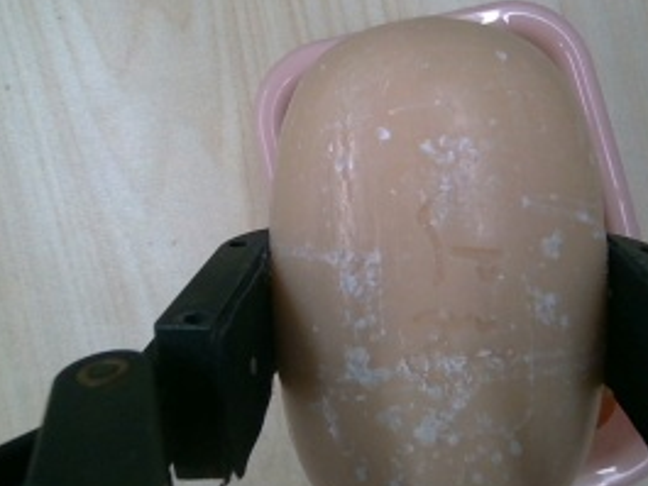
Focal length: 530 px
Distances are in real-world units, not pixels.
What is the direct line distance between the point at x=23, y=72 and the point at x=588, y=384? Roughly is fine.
Somewhere around 171 mm.

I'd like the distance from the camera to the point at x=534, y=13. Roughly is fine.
Around 123 mm.

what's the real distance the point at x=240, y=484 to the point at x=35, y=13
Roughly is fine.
It's about 151 mm.

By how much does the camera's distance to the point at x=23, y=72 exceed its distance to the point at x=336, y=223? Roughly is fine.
The point at x=23, y=72 is 93 mm farther back.

